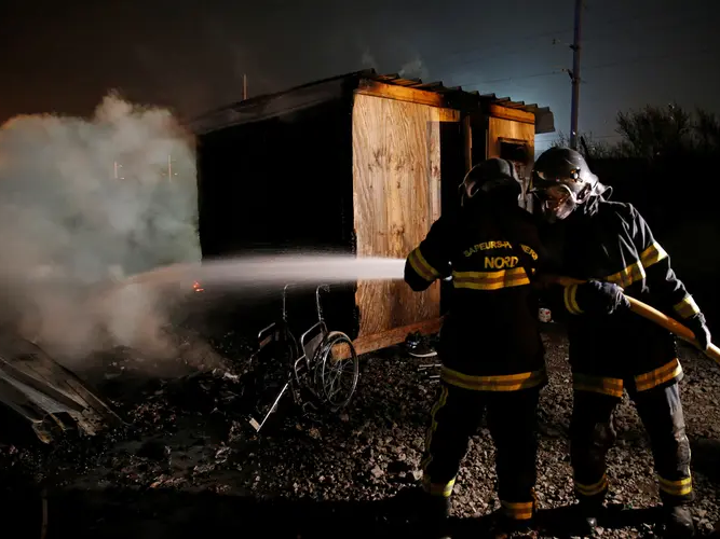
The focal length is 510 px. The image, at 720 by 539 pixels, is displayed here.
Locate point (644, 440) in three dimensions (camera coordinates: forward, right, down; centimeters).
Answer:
(492, 274, 164)

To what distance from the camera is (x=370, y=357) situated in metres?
7.73

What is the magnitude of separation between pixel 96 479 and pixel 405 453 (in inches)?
107

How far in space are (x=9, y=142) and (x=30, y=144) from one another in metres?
0.57

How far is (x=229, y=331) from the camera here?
9331mm

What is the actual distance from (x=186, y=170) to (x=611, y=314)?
14.0 metres

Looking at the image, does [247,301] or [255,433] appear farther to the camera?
[247,301]

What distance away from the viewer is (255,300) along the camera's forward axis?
9.42 meters

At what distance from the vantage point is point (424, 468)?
133 inches

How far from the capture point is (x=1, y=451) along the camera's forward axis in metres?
4.80

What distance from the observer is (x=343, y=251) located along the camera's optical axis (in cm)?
757

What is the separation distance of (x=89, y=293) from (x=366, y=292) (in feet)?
19.1

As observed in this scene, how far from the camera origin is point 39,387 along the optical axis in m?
5.47

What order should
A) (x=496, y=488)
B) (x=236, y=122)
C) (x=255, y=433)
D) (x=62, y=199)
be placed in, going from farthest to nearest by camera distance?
(x=62, y=199) > (x=236, y=122) > (x=255, y=433) > (x=496, y=488)

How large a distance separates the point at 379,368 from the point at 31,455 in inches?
163

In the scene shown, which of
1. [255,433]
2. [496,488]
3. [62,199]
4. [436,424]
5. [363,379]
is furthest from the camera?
[62,199]

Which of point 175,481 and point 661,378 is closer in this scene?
point 661,378

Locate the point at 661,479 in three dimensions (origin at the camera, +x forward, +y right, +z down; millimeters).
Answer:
(3441, 2024, 1410)

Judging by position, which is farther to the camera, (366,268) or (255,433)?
(366,268)

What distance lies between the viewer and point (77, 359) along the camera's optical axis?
7.60 meters

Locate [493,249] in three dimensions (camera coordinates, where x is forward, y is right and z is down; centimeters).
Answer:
(308, 80, -12)

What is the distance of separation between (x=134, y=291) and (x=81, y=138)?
5.88 meters

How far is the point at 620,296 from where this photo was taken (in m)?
3.11
